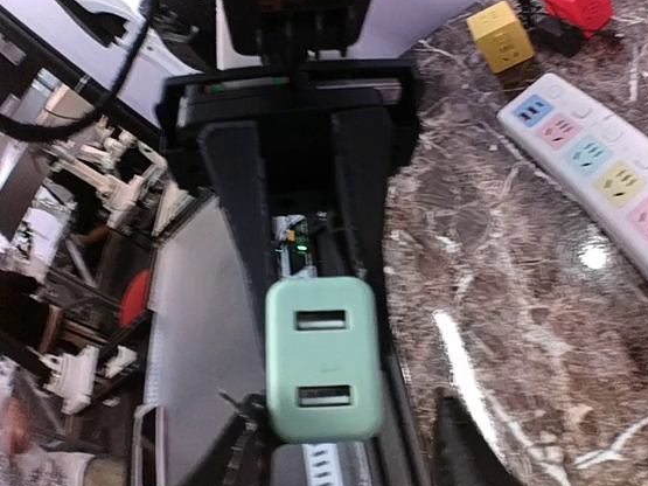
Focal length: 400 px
The horizontal and vertical correction to target the plug is 0.9 cm left and 2.0 cm up.
The Euclidean distance from the gripper fingertips to the white socket strip is 27.5 cm.
